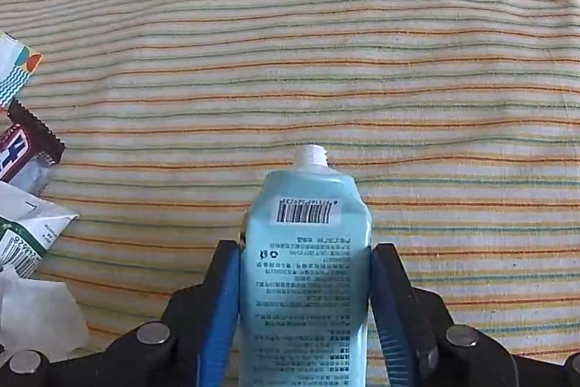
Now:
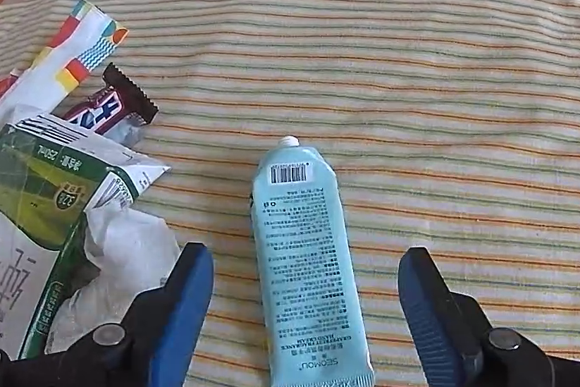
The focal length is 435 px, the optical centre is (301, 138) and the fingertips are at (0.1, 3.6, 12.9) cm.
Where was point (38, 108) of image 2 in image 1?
out of view
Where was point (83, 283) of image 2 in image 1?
out of view
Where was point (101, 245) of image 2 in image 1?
out of view
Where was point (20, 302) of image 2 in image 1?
out of view
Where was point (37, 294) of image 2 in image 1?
out of view
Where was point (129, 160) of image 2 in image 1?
[31, 211]
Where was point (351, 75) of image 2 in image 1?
[277, 85]
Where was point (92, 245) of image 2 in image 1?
out of view
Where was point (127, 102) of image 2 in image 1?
[34, 140]
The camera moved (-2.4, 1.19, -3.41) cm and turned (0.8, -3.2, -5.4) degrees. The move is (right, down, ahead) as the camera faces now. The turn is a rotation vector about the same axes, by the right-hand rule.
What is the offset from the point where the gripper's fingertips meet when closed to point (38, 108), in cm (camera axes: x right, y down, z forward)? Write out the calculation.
Match in image 1: out of view, so can't triangulate
Estimated depth ≈ 20.0 cm
Right of the camera ≈ -13.9 cm
Down from the camera ≈ -1.6 cm
From the fingertips = (right, down, depth) − fingertips = (-13.9, -1.6, 20.0) − (0.1, 3.6, 12.9) = (-14.0, -5.2, 7.1) cm
Between the fingers? no
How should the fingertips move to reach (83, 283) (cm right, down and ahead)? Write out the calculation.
Match in image 1: out of view, so can't triangulate
Estimated depth ≈ 15.1 cm
Right of the camera ≈ -8.7 cm
Down from the camera ≈ 5.8 cm
From the fingertips = (right, down, depth) − fingertips = (-8.7, 5.8, 15.1) − (0.1, 3.6, 12.9) = (-8.8, 2.2, 2.2) cm
Between the fingers? no
